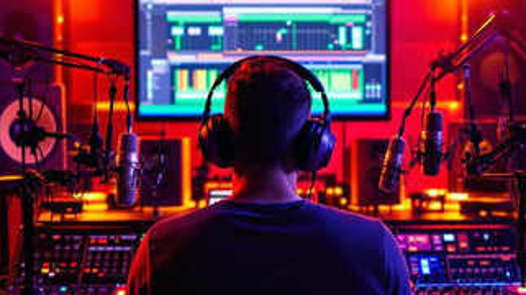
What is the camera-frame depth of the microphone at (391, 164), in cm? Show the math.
Edges: (400, 136), (386, 192)
Real size across the line of sight ≈ 16.0 cm
Size in pixels = √((400 - 386)² + (192 - 136)²) = 58 px
Focal length ≈ 660 px
Depth = focal length × real size / size in pixels = 660 × 16.0 / 58 = 182.1 cm
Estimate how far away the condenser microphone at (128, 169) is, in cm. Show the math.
Edges: (129, 132), (126, 207)
Real size across the line of sight ≈ 21.1 cm
Size in pixels = √((129 - 126)² + (207 - 132)²) = 75 px
Depth = focal length × real size / size in pixels = 660 × 21.1 / 75 = 185.7 cm
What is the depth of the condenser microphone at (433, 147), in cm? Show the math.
Edges: (433, 110), (431, 176)
Real size across the line of sight ≈ 17.8 cm
Size in pixels = √((433 - 431)² + (176 - 110)²) = 66 px
Depth = focal length × real size / size in pixels = 660 × 17.8 / 66 = 178.0 cm
